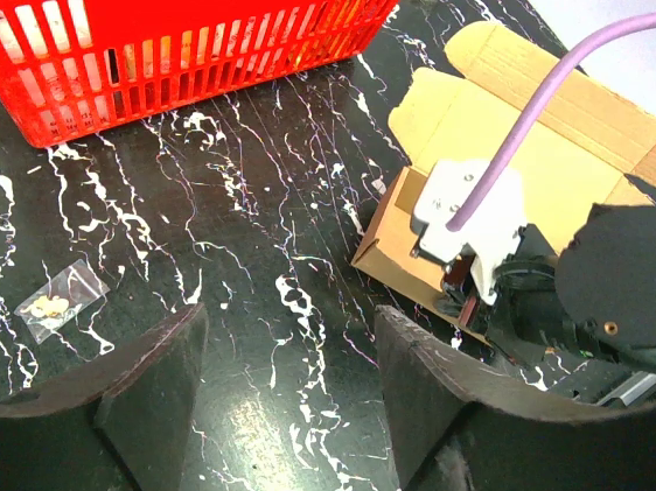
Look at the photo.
<question>Should a planner that only sees the left half of the picture be able to grasp the red basket at (x=86, y=51)? Return JSON.</question>
<answer>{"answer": "yes"}</answer>
<question>Poking the red basket at (x=86, y=51) so it moves away from the image's vertical centre line: right or left side? Return JSON.</question>
<answer>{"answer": "right"}</answer>
